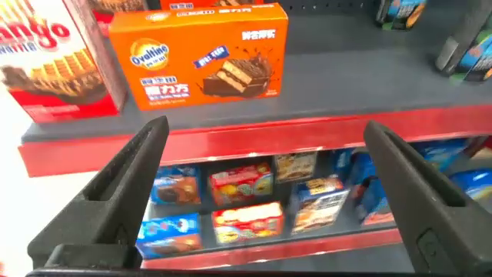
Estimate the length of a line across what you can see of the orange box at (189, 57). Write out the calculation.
True size ≈ 16.3 cm
Endpoints: (120, 62), (283, 51)
Size in the image = √((283 - 120)² + (62 - 51)²) = 163 px
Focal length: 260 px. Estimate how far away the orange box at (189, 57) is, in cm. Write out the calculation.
Depth = focal length × true size / size in the image = 260 × 16.3 / 163 = 26.0 cm
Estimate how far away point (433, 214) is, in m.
0.077
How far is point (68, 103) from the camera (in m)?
0.266
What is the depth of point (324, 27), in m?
0.455
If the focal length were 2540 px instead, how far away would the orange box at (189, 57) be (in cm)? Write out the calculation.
Depth = focal length × true size / size in the image = 2540 × 16.3 / 163 = 254.0 cm
